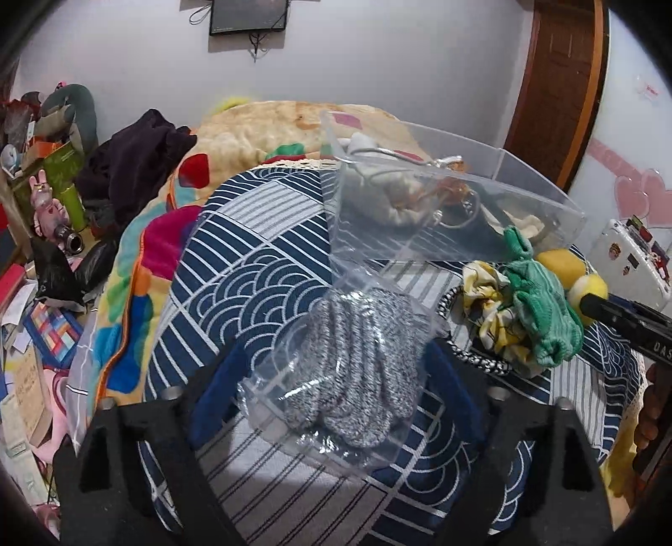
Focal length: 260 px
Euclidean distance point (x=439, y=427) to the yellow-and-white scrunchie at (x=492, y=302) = 7.4 centimetres
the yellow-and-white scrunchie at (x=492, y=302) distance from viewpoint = 12.7 centimetres
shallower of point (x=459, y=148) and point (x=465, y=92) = point (x=459, y=148)
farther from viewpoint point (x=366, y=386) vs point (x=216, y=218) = point (x=216, y=218)
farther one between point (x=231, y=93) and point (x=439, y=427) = point (x=231, y=93)
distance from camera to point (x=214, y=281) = 14.6 centimetres
